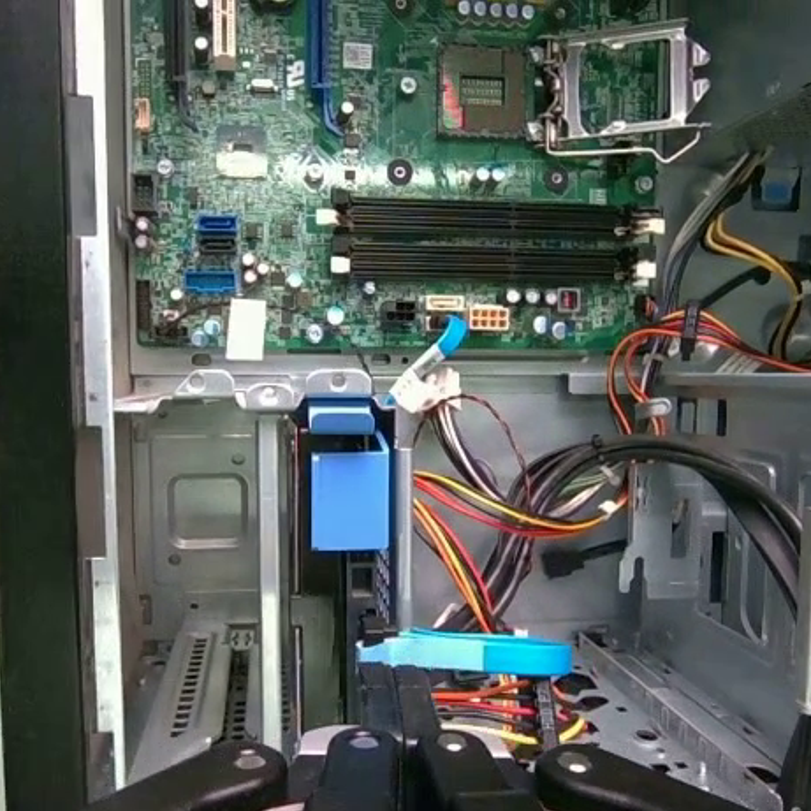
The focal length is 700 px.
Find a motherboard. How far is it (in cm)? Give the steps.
Location: (340, 166)
Edges: (129, 175), (655, 175)
Size in the image = 655 - 129 = 526 px
Real size ≈ 24.3 cm
Depth = focal length · real size / size in the image = 700 · 24.3 / 526 = 32.3 cm
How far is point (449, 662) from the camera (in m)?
0.188
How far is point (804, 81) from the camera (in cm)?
25.1
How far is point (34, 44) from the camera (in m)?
0.151
